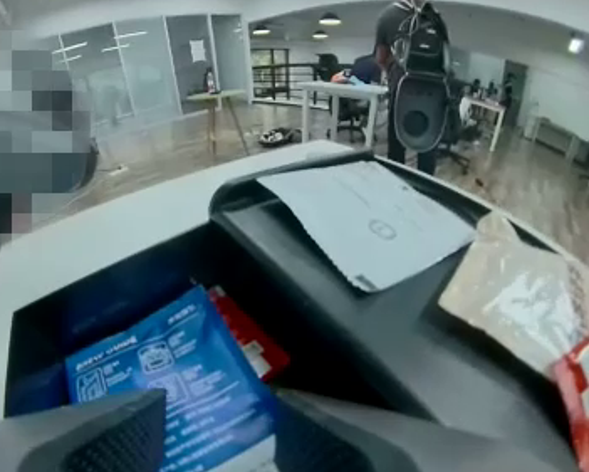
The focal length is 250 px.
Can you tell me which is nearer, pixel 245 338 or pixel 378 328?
pixel 378 328

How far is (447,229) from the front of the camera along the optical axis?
0.418 ft

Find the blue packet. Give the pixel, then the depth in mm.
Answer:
(168, 370), 107 mm

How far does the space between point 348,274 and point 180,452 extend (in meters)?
0.108

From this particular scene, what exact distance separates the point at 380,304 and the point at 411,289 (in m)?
0.016

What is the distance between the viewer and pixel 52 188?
0.222 ft

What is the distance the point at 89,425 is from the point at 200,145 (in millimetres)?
3533

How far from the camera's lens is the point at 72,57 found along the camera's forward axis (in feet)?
9.174

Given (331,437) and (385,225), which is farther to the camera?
(385,225)

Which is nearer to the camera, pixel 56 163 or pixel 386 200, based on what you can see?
pixel 56 163

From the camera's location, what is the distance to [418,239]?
117 millimetres

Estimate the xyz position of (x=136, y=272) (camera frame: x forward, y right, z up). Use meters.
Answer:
(0.115, -0.082, -0.019)

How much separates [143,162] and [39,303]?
324.2 cm

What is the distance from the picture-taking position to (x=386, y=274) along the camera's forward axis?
9.7cm

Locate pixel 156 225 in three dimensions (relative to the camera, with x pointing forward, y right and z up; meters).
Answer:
(0.247, -0.147, 0.014)

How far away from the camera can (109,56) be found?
321.2 cm

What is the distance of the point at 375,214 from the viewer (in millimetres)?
124

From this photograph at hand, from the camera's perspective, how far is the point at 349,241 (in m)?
0.107
